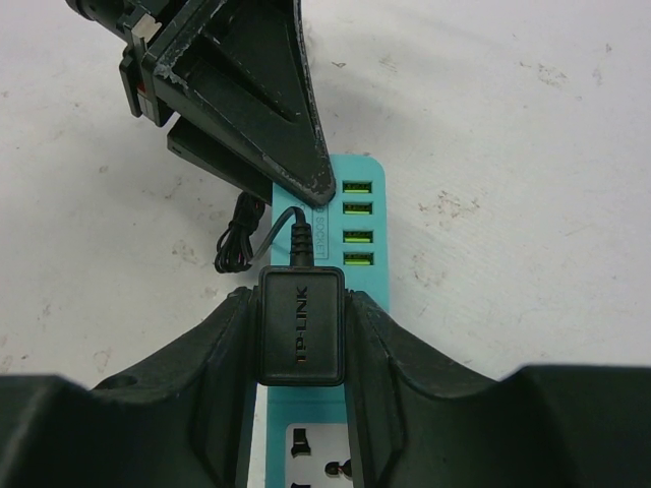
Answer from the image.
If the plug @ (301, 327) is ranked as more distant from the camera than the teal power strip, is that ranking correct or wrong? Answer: wrong
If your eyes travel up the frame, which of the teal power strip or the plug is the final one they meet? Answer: the teal power strip
